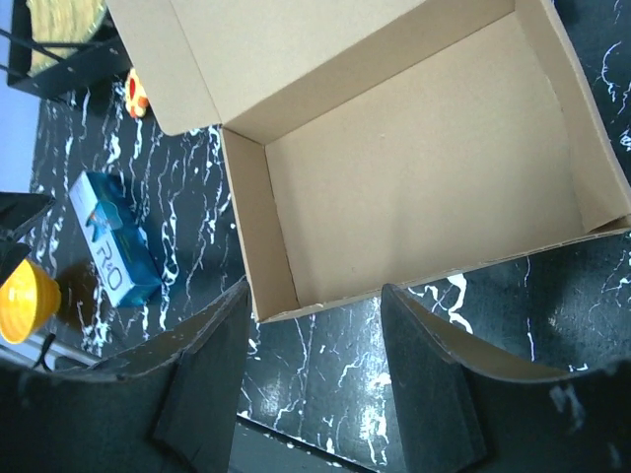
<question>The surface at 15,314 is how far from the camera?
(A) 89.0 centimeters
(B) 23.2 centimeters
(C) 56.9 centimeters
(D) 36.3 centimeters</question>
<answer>(C) 56.9 centimeters</answer>
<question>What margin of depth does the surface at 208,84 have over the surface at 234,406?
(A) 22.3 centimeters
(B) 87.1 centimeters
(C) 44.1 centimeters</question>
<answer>(A) 22.3 centimeters</answer>
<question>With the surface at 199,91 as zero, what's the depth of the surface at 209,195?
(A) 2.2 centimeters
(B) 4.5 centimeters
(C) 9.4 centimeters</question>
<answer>(C) 9.4 centimeters</answer>
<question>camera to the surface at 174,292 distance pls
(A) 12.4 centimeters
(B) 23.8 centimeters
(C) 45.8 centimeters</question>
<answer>(C) 45.8 centimeters</answer>
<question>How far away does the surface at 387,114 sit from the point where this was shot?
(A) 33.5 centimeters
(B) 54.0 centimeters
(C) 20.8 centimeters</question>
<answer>(A) 33.5 centimeters</answer>
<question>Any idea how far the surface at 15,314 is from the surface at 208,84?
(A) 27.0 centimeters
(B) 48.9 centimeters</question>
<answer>(B) 48.9 centimeters</answer>
